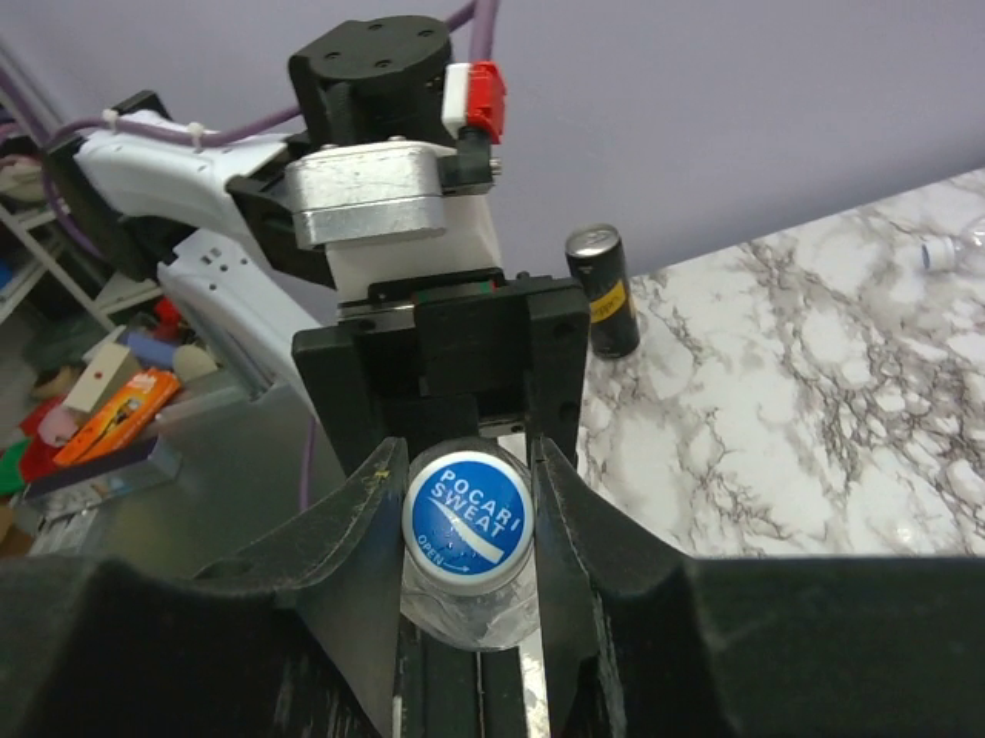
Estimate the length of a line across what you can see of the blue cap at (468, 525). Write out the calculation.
Actual size ≈ 2.9 cm
Edges: (468, 451), (468, 592)
Size in the image = 592 − 451 = 141 px
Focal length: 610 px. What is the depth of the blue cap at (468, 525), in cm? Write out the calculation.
Depth = focal length × actual size ÷ size in the image = 610 × 2.9 ÷ 141 = 12.5 cm
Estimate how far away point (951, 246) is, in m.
0.58
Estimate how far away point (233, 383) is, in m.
0.88
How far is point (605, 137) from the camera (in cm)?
68.2
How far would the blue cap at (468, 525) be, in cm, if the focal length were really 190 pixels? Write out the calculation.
Depth = focal length × actual size ÷ size in the image = 190 × 2.9 ÷ 141 = 3.9 cm
